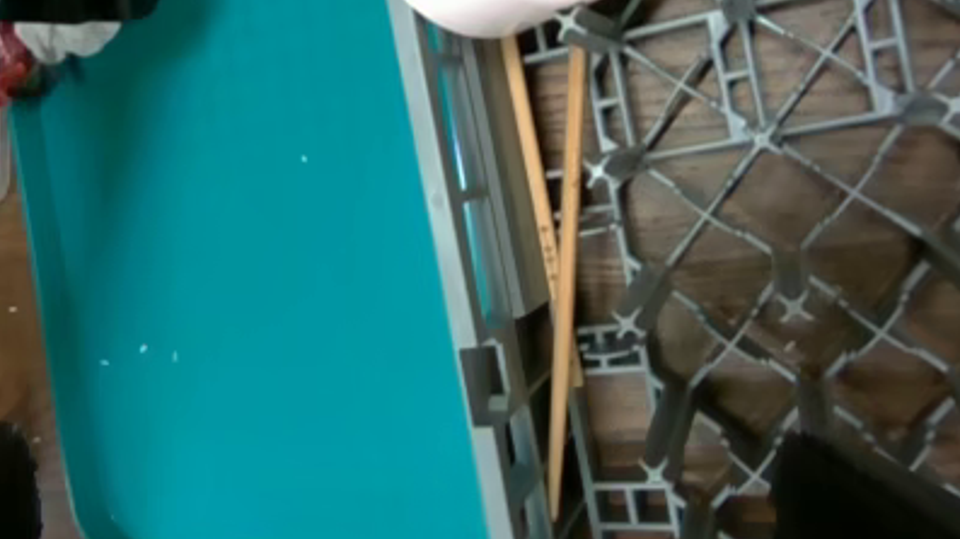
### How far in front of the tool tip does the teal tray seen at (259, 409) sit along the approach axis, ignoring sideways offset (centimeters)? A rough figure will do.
about 28 centimeters

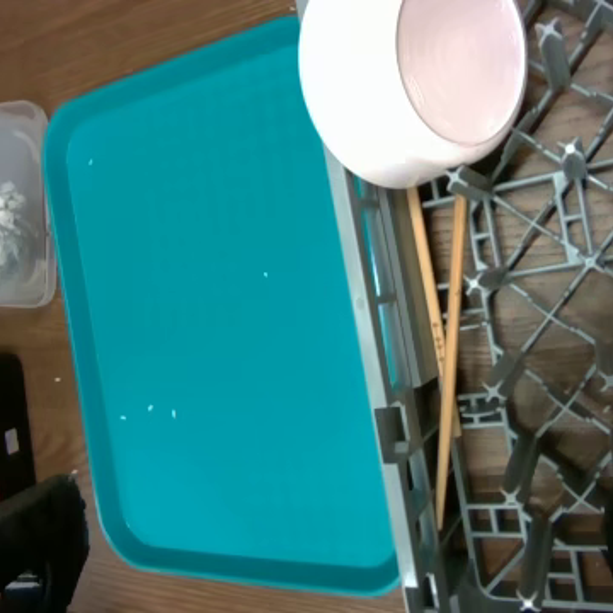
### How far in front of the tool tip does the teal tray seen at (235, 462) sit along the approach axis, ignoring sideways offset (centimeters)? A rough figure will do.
about 28 centimeters

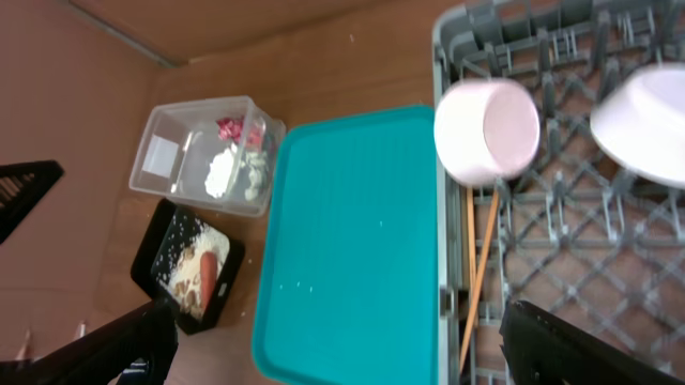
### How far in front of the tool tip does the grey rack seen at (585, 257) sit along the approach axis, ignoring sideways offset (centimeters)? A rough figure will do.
about 23 centimeters

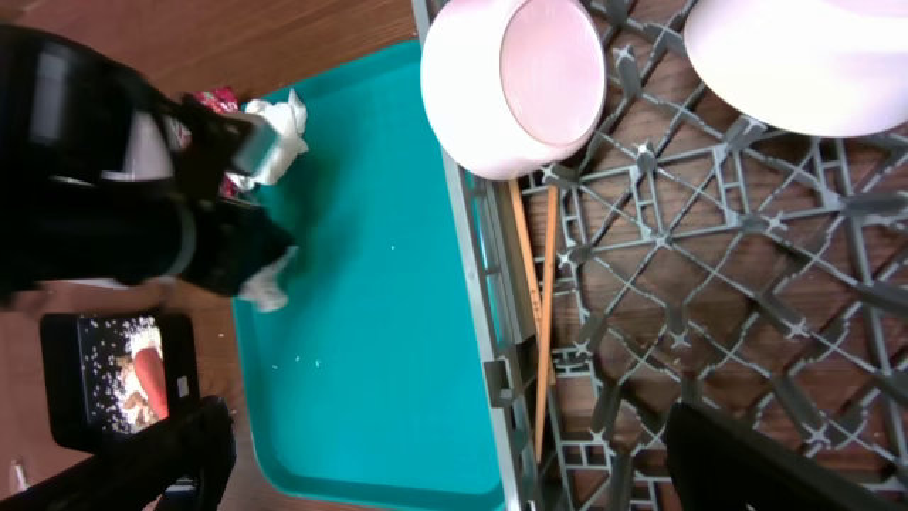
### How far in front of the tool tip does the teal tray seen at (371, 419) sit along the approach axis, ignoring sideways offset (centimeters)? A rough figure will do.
about 27 centimeters

